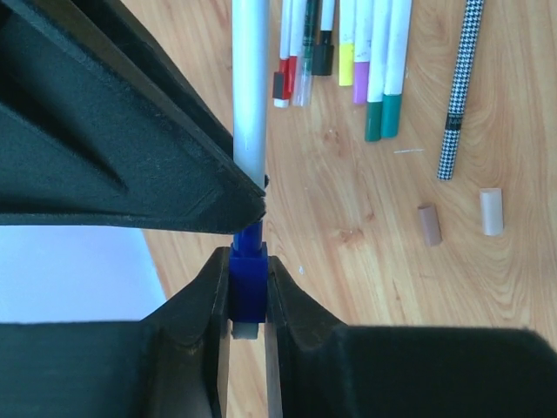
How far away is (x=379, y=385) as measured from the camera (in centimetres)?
3.2

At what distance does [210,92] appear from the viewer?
415 mm

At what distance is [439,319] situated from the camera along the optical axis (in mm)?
315

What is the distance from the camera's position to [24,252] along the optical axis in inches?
21.30

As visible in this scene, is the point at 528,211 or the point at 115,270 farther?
the point at 115,270

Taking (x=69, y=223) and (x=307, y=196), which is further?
(x=307, y=196)

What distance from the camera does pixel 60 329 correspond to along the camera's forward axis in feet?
0.107

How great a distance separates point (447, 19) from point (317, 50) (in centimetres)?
9.5

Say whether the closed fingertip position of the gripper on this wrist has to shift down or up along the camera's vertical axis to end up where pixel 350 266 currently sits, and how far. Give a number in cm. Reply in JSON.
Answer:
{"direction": "down", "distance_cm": 3.4}

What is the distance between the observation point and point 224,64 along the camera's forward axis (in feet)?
1.271

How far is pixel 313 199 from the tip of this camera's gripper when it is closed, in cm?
22.2

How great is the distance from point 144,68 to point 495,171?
23.3cm

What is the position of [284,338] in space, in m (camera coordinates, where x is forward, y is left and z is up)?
(0.067, -0.001, -0.023)

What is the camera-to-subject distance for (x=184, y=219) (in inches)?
3.86

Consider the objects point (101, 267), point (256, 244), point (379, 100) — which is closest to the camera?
point (256, 244)

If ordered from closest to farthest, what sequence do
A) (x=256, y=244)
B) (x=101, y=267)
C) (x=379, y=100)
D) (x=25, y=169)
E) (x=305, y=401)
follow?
(x=305, y=401), (x=25, y=169), (x=256, y=244), (x=379, y=100), (x=101, y=267)

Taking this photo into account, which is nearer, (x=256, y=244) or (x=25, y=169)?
(x=25, y=169)

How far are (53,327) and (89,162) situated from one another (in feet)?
0.220

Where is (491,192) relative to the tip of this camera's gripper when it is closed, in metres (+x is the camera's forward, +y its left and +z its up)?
(0.103, -0.149, 0.030)

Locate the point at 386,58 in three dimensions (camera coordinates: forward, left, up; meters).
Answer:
(0.270, -0.076, 0.106)

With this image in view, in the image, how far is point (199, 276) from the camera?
111 mm

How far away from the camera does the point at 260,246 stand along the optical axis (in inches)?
4.73

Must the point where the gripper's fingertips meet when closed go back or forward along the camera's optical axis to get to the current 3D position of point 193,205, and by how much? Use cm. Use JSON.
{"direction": "back", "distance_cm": 5.2}

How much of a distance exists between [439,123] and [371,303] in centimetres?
17.4

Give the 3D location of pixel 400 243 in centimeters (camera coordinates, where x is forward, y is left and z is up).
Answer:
(31.7, -10.0, -2.8)

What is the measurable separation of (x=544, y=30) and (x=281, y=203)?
24.5 centimetres

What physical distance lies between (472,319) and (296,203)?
18.0 cm
